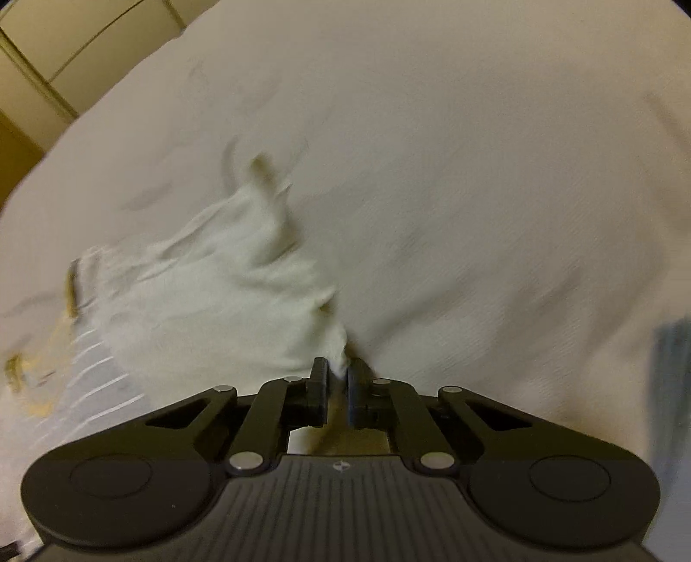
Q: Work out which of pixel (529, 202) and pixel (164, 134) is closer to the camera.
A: Pixel (529, 202).
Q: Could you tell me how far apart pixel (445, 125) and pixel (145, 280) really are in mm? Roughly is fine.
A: Approximately 178 mm.
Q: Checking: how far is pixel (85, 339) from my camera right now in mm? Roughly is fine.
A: Approximately 170 mm.
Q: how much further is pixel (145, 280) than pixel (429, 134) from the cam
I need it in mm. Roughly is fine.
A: Approximately 22 mm.
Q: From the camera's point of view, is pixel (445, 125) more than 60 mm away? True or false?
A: True.
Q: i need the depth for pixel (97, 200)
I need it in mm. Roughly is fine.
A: Approximately 234 mm.
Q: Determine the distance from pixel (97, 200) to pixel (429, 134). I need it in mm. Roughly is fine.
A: Approximately 301 mm.
